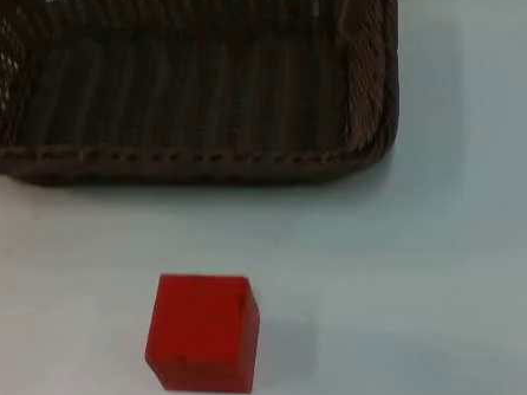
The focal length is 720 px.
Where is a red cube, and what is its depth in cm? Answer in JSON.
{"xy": [202, 331], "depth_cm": 36.3}
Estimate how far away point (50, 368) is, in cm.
41.4
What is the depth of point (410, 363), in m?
0.40
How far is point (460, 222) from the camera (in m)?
0.45
